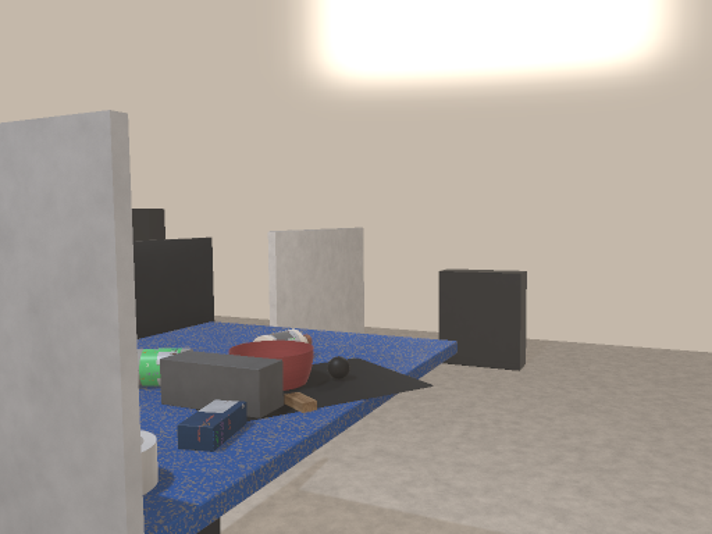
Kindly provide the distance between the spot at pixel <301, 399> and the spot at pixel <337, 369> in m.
0.17 m

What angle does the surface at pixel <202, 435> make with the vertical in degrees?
0°

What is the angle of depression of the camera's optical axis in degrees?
5°

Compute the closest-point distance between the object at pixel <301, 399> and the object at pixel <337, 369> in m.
0.13 m

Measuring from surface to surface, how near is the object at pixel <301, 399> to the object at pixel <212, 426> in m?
0.09 m

